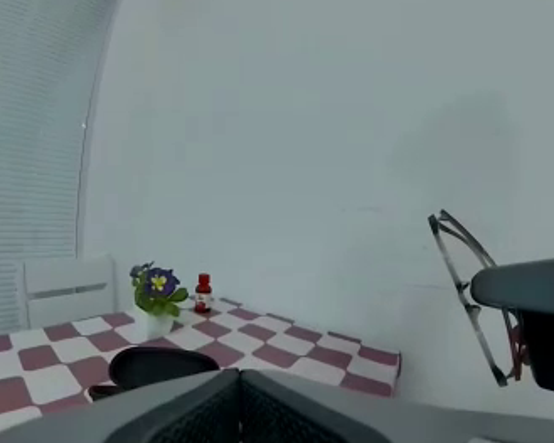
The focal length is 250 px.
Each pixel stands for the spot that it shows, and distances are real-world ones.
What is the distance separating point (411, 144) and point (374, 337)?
18.30 inches

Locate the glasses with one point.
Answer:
(467, 292)

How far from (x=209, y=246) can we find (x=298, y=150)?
0.41m

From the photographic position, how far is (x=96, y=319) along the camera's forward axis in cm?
47.0

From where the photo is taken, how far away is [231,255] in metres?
0.77

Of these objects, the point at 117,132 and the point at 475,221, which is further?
the point at 117,132

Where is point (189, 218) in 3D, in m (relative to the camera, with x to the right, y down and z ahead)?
(-0.306, -0.015, 0.857)

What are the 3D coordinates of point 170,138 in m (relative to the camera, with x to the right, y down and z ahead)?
(-0.408, -0.334, 0.931)

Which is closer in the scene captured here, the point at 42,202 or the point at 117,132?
the point at 42,202

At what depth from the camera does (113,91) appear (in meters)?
0.85

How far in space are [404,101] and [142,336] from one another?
2.649 ft

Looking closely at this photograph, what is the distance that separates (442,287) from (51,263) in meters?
1.12

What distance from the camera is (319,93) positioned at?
26.90 inches

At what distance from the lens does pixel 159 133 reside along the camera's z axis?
969mm

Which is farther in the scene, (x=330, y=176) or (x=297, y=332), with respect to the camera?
(x=330, y=176)

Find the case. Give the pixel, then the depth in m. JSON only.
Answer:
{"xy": [159, 364], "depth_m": 0.333}

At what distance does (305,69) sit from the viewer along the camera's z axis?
707mm

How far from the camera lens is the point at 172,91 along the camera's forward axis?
0.95 meters

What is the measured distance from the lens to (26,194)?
0.61m
